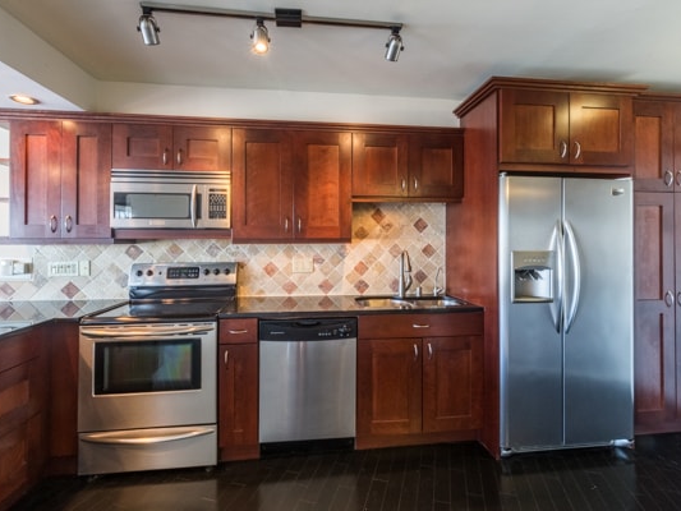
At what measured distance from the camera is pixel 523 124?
7.51 feet

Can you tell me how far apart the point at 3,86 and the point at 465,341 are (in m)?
3.15

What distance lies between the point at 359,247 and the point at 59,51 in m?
2.35

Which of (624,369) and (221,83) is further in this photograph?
(221,83)

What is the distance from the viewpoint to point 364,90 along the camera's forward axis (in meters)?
2.86

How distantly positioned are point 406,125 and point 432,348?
164cm

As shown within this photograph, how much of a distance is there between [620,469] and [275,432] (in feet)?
6.93

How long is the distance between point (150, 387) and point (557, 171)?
2.85 metres

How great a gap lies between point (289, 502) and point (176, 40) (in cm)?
267

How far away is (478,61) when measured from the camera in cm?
241

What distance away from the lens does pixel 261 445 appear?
2.33m

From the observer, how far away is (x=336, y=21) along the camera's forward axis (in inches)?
76.6

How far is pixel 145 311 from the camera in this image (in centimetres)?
234

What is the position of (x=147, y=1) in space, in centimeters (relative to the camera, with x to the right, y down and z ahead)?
(-95, -125, 181)

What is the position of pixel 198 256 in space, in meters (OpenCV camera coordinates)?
(-1.09, 0.01, 2.82)

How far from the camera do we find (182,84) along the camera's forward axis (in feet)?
9.15

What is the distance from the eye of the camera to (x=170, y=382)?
2.18 metres

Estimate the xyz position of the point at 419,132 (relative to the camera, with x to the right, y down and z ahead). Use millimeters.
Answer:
(590, -915, 2708)

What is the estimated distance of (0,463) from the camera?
178cm

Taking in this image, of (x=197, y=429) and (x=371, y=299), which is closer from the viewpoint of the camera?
(x=197, y=429)
